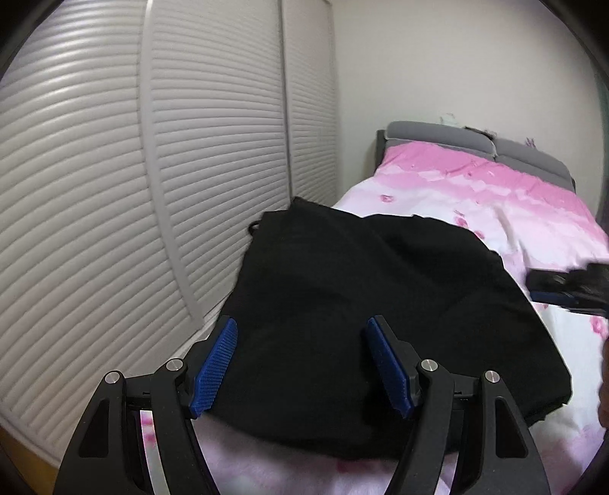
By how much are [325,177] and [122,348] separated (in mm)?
1770

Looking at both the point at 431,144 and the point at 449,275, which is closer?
the point at 449,275

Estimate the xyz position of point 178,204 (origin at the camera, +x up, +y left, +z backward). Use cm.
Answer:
(18.2, 41.8, -69.6)

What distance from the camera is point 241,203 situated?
99.9 cm

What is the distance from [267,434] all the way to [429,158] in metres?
1.36

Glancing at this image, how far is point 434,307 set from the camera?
0.16 metres

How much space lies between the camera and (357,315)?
5.54 inches

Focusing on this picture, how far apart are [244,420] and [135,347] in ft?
2.44

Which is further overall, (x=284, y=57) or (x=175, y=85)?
(x=284, y=57)

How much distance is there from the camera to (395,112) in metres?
1.62

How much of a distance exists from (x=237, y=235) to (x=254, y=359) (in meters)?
0.96

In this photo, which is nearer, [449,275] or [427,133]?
[449,275]

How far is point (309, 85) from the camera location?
1.30 m

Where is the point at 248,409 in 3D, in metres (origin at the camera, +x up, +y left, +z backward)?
(-0.072, 0.026, -0.093)

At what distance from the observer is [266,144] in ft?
3.52

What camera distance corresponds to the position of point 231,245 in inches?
39.07

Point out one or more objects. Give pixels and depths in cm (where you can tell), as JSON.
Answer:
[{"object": "black pants", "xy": [380, 304], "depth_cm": 15.4}, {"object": "pink bedspread", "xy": [514, 205]}]

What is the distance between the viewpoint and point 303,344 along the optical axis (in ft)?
0.40
